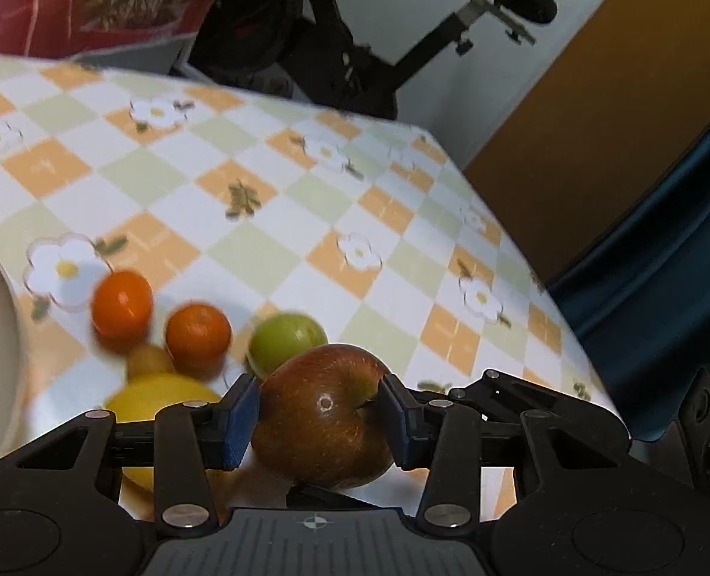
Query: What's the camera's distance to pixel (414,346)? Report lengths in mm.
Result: Around 343 millimeters.
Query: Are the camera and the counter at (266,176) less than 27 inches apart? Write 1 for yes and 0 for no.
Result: 1
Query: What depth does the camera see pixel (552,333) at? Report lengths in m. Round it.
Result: Around 0.47 meters.
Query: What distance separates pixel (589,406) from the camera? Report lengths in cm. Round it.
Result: Around 20 centimeters.
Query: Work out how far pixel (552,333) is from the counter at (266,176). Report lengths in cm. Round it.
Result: Around 35 centimeters.
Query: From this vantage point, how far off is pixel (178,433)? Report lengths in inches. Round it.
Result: Around 3 inches.
